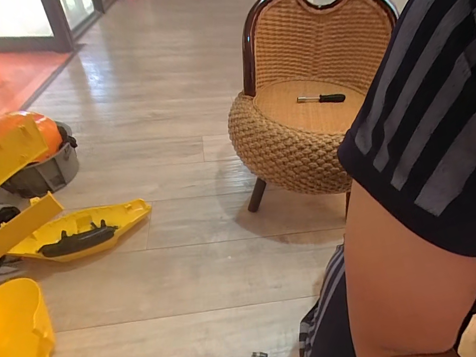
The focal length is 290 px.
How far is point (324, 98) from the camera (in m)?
0.842
